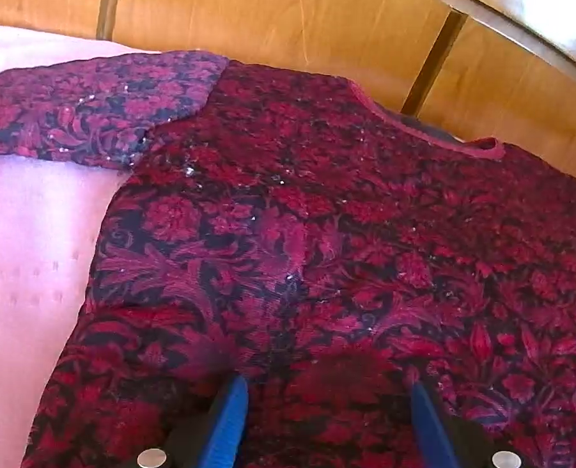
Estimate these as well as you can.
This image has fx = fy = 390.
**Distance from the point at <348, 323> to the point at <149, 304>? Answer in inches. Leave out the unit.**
2.9

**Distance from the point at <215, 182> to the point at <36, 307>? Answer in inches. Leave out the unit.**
3.7

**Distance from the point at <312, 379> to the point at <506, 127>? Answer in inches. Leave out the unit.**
19.3

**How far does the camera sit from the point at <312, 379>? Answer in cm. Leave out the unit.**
12.7

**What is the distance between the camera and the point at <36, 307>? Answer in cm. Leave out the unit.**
12.8

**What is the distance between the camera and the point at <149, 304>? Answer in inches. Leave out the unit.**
5.1

